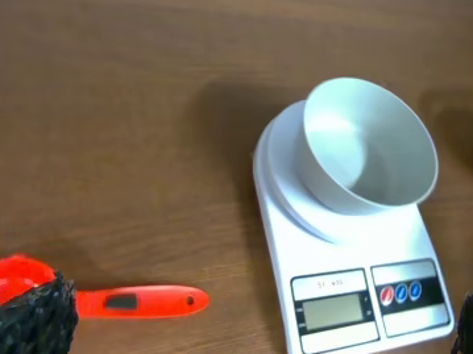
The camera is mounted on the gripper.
### Would cropping away the left half of this picture keep the round white bowl seen at (x=366, y=158) in view?
yes

### Which way must the camera pan, left or right, for the scale seen at (x=362, y=295) to arrive at the middle of the frame?
right

### If this photo were rotated 180 degrees, would the scale seen at (x=362, y=295) end up left of centre?
yes

